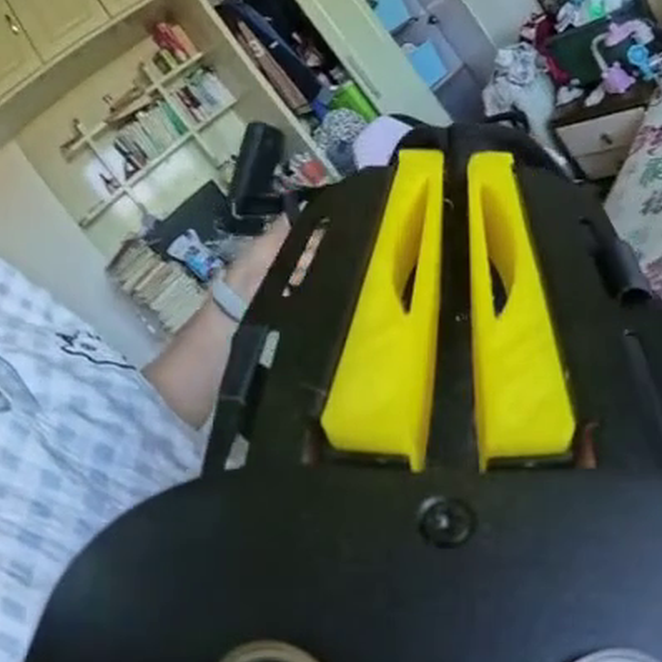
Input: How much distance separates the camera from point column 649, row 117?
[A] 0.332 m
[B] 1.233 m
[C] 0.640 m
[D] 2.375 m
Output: [B] 1.233 m
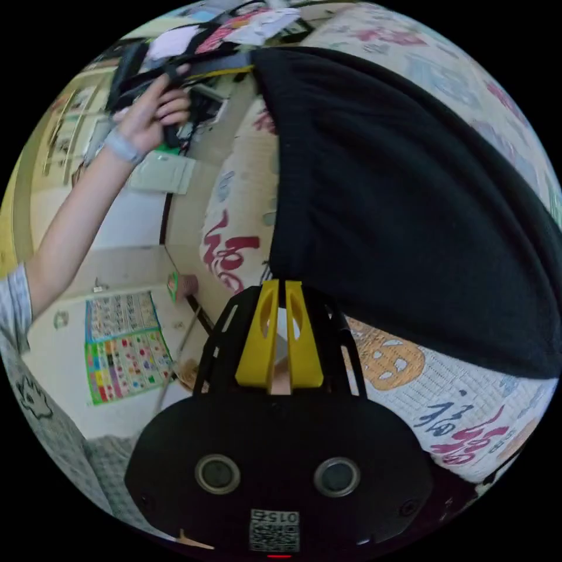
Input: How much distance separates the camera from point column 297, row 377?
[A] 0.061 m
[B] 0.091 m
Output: [A] 0.061 m
